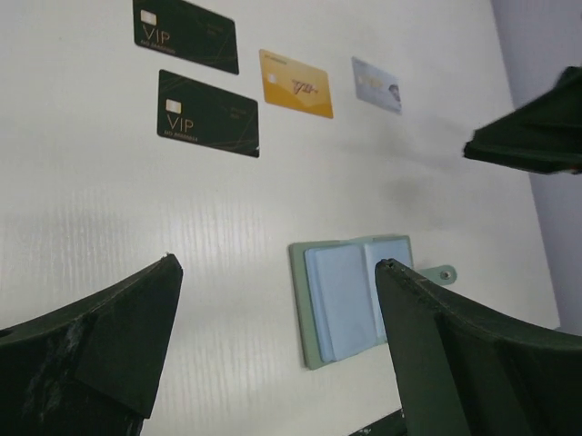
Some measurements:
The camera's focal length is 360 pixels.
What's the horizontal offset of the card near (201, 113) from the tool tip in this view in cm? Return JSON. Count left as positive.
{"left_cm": 6.4}

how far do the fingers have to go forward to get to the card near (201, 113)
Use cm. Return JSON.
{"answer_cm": 15.8}

